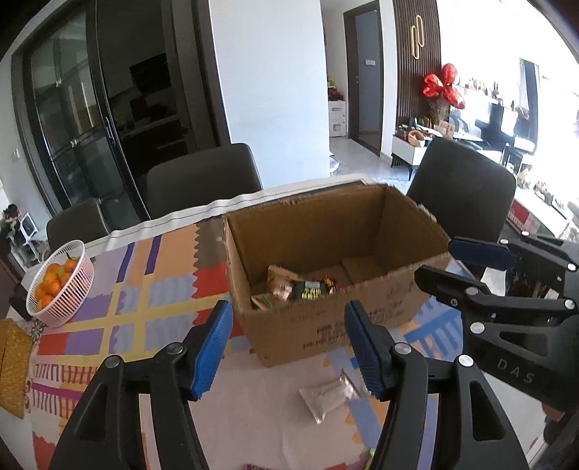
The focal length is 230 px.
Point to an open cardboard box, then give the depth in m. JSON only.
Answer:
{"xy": [309, 224], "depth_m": 0.315}

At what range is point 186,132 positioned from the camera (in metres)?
1.353

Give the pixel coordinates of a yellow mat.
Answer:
[8, 365]

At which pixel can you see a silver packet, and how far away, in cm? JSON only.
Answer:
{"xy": [330, 395], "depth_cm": 21.0}

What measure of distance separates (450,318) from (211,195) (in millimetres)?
702

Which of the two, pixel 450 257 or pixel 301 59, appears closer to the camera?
pixel 450 257

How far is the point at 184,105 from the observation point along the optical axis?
4.010ft

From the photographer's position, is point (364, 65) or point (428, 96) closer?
point (428, 96)

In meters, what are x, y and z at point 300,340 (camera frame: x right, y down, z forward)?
(0.011, 0.111, 0.221)

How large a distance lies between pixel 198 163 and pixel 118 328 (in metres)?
0.538

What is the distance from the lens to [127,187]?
1274mm

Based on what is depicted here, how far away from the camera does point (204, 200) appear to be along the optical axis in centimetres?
69.1

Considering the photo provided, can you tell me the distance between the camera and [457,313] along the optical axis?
0.287 metres

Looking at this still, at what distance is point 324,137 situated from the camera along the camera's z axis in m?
1.358

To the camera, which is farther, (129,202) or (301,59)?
(129,202)

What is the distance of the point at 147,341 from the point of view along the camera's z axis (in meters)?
0.298

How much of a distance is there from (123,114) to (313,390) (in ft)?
13.209

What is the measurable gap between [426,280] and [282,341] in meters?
0.151

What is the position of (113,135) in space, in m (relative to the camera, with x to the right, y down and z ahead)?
(-1.113, -0.654, 1.034)

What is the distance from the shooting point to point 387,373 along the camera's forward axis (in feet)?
0.213
